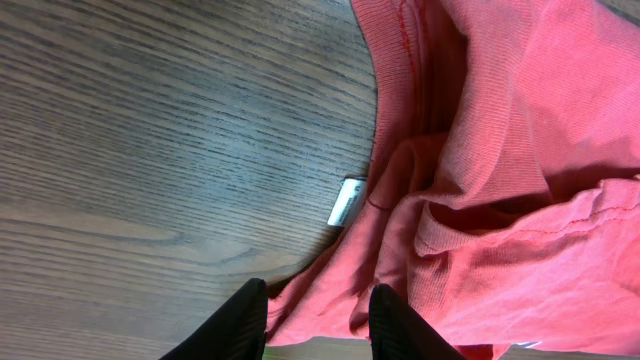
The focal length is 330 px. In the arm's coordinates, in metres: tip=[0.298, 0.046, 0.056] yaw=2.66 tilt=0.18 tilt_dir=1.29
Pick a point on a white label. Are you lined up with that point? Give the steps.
White label: at (350, 199)
Spot straight below the gripper: (314, 168)
Offset right in the image ≈ 0.017 m
Offset up in the image ≈ -0.018 m
Image right, in the arm's axes = (cos(yaw), sin(yaw)) = (cos(2.66), sin(2.66)) = (-0.886, 0.463)
Image up, in the arm's axes = (-sin(yaw), cos(yaw)) = (-0.463, -0.886)
Move = offset right × image right + offset up × image up = 0.017 × (-0.886, 0.463) + (-0.018) × (-0.463, -0.886) = (-0.007, 0.024) m
Goal = tip + move = (0.298, 0.046) + (-0.007, 0.024) = (0.291, 0.070) m
Length of the move = √((-0.007)² + 0.024²) = 0.025 m
Lined up (within 0.02 m)? 0.025 ≥ 0.02, so no
